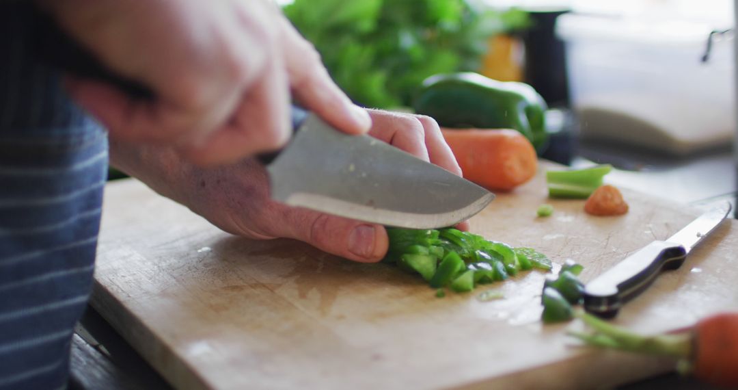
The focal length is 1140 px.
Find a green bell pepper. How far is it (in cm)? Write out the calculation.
Pixel: (482, 105)
Endpoints: (419, 92), (543, 117)
Size in the image = √((543 − 419)² + (117 − 92)²) = 126 px
Physical size ≈ 10.3 cm
Depth = focal length × physical size / size in the image = 1140 × 10.3 / 126 = 93.2 cm
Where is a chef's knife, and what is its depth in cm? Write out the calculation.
Pixel: (324, 163)
Endpoints: (39, 48), (471, 214)
Size in the image = √((471 − 39)² + (214 − 48)²) = 463 px
Physical size ≈ 25.4 cm
Depth = focal length × physical size / size in the image = 1140 × 25.4 / 463 = 62.5 cm
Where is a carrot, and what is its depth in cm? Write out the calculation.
Pixel: (493, 156)
Endpoints: (443, 137), (535, 170)
Size in the image = √((535 − 443)² + (170 − 137)²) = 98 px
Physical size ≈ 7.2 cm
Depth = focal length × physical size / size in the image = 1140 × 7.2 / 98 = 83.8 cm
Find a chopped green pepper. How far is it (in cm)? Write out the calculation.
Pixel: (458, 258)
Endpoints: (389, 250), (550, 267)
Size in the image = √((550 − 389)² + (267 − 250)²) = 162 px
Physical size ≈ 9.6 cm
Depth = focal length × physical size / size in the image = 1140 × 9.6 / 162 = 67.6 cm
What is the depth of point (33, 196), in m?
0.583
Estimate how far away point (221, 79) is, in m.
0.527
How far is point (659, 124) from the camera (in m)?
0.966
